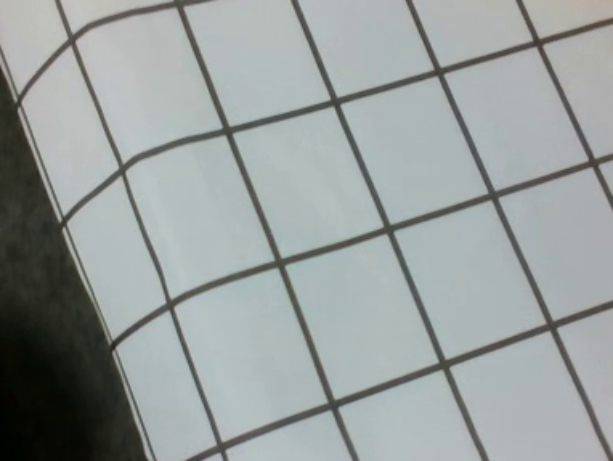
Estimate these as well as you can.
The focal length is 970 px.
Query: closest to cam between the spot at (207, 310) and the spot at (490, 48)?
Result: The spot at (207, 310).
Query: Give an estimate of the distance between the spot at (490, 48) and the grid mat at (401, 214).
Result: 7.4 cm.
Query: How far apart are the spot at (564, 61) and the spot at (0, 217) in real space, point to point?
Result: 58.2 cm.
Query: The spot at (597, 198) is how far from the spot at (438, 12)?
Result: 8.9 cm.
Query: Compute the depth of the grid mat at (401, 214) in camera coordinates.
Result: 33.9 cm.
Query: From the camera, how far is the spot at (597, 198)?
Result: 35.6 cm.
